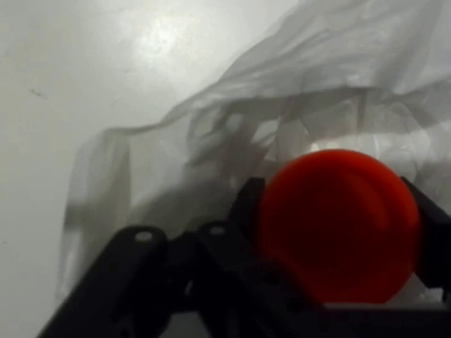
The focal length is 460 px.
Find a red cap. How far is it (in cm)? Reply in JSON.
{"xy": [337, 230], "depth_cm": 14.3}
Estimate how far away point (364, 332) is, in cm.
8.9
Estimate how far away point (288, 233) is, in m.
0.144
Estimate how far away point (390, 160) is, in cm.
18.5
